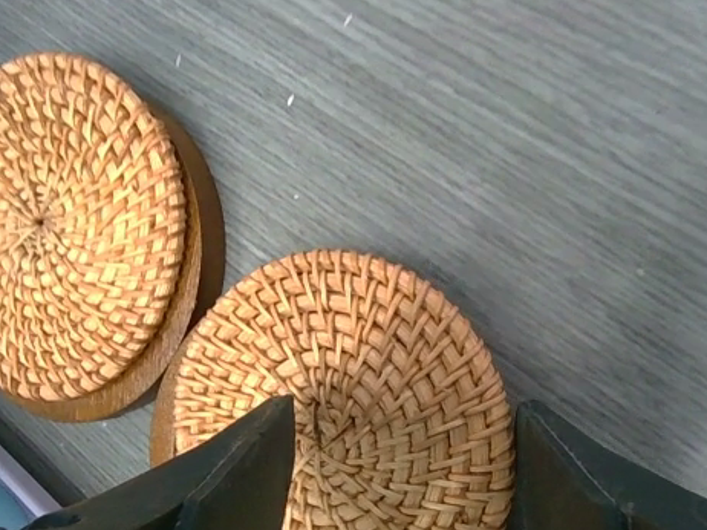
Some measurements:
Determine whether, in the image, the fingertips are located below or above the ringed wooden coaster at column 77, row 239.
below
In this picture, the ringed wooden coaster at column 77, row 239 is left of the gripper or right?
left
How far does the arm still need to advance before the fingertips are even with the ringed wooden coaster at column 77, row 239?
5.6 centimetres
